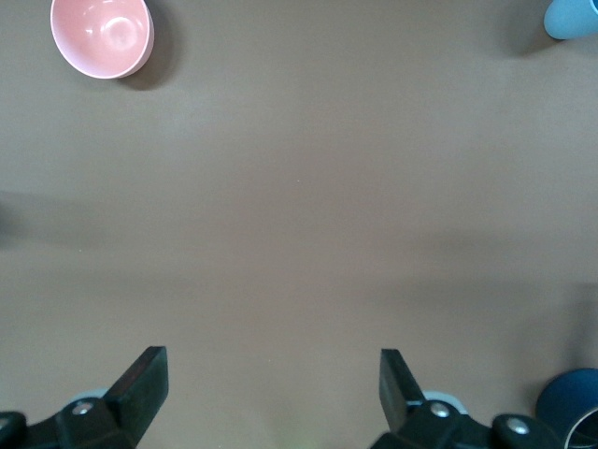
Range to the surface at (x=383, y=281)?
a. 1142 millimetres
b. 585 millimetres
b
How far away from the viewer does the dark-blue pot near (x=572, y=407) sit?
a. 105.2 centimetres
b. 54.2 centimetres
b
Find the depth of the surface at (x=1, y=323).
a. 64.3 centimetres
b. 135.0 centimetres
a
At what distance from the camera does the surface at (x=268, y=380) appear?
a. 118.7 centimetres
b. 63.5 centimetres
b
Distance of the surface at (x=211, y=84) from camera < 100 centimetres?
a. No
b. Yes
b
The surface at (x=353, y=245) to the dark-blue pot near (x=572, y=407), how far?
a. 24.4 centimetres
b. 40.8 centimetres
b
